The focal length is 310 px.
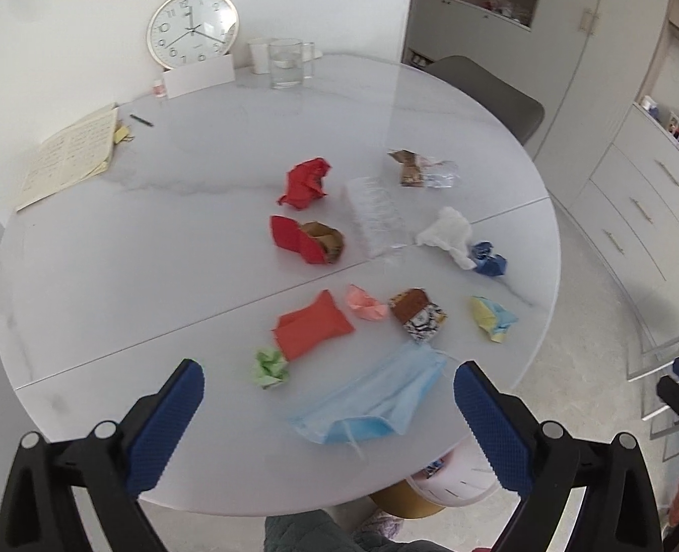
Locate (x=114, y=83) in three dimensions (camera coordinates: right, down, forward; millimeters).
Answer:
(-631, -556, 579)

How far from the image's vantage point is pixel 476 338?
1.133ft

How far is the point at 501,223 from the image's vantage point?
0.456 meters

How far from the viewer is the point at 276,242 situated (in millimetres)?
387

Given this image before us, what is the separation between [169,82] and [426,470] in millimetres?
1135

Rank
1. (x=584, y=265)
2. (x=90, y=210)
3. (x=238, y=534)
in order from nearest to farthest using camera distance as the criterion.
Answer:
1. (x=90, y=210)
2. (x=238, y=534)
3. (x=584, y=265)

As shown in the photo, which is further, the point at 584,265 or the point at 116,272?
the point at 584,265

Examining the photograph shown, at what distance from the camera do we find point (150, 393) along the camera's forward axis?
279 millimetres

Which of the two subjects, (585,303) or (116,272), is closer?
(116,272)

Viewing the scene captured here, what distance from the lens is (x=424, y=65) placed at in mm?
2237

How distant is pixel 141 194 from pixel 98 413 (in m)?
0.360

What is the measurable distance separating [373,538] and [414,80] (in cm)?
130.9

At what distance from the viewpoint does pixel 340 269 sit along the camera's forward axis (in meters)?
0.383

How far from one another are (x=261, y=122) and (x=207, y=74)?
0.297m

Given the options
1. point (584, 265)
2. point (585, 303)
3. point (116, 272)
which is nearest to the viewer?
point (116, 272)

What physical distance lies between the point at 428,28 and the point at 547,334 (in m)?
2.491

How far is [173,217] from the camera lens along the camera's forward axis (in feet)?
1.364

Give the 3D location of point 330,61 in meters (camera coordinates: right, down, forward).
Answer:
(-0.021, -0.669, 0.802)

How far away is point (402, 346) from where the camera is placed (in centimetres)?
33.1

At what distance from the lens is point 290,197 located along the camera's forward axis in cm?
40.8

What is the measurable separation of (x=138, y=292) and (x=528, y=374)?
52.88 inches

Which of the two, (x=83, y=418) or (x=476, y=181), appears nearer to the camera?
(x=83, y=418)

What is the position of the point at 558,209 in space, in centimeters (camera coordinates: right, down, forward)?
(146.4, -44.6, 166.7)
